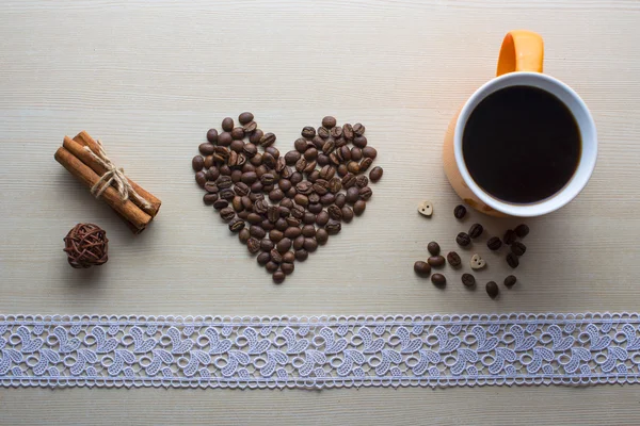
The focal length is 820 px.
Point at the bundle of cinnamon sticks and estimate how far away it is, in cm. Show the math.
Pixel: (110, 194)
Edge pixels: (63, 142), (149, 222)
Apparent span = √((149 − 63)² + (222 − 142)²) = 117 px
True span ≈ 7.8 cm
Depth = focal length × true span / apparent span = 820 × 7.8 / 117 = 54.7 cm
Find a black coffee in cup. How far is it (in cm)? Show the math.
Pixel: (522, 144)
Edge pixels: (463, 134), (579, 154)
Apparent span = √((579 − 463)² + (154 − 134)²) = 118 px
True span ≈ 7.3 cm
Depth = focal length × true span / apparent span = 820 × 7.3 / 118 = 50.7 cm
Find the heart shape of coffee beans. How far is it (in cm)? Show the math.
Pixel: (286, 186)
Edge pixels: (201, 186), (380, 176)
Apparent span = √((380 − 201)² + (186 − 176)²) = 179 px
True span ≈ 12.2 cm
Depth = focal length × true span / apparent span = 820 × 12.2 / 179 = 55.9 cm
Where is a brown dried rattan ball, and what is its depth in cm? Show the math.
Pixel: (86, 246)
Edge pixels: (81, 267), (92, 224)
Apparent span = √((92 − 81)² + (267 − 224)²) = 44 px
True span ≈ 2.9 cm
Depth = focal length × true span / apparent span = 820 × 2.9 / 44 = 54.0 cm
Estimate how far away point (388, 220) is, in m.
0.56
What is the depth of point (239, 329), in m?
0.55
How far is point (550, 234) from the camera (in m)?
0.56
